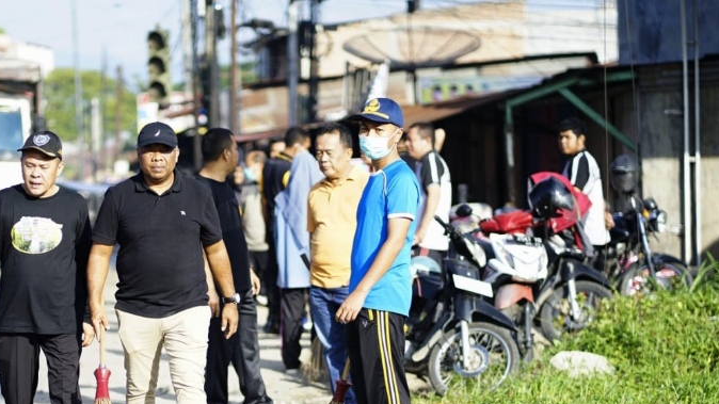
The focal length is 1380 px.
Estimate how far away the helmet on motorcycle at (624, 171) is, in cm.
1270.3
